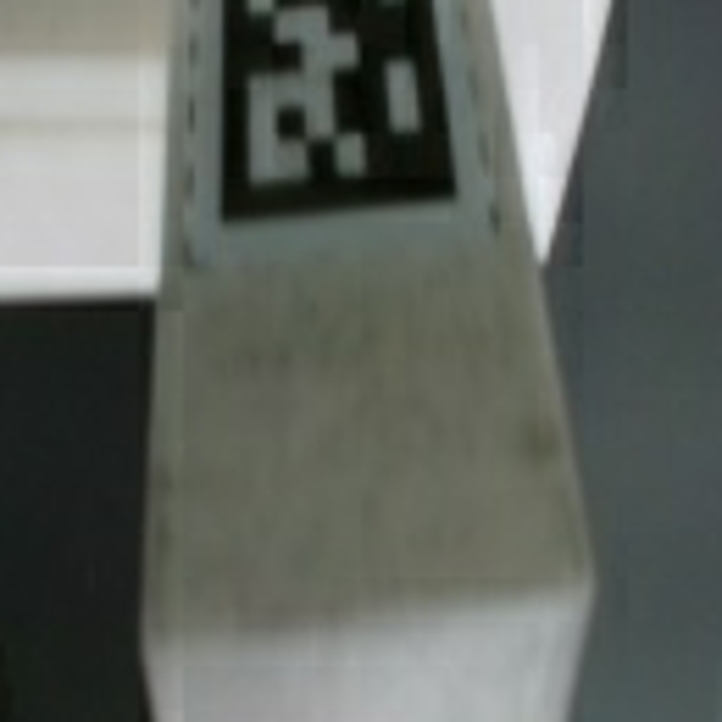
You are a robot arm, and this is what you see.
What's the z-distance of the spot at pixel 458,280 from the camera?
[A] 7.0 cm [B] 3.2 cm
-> [A]
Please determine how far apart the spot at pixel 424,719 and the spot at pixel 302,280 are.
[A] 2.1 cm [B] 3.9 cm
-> [A]
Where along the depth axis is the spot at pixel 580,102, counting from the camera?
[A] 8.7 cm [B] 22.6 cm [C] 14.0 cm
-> [C]
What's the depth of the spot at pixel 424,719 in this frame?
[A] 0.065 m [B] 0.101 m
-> [A]
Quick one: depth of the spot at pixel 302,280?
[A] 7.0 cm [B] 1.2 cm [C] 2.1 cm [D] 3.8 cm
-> [A]
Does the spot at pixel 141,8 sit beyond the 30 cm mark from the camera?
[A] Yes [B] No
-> [B]
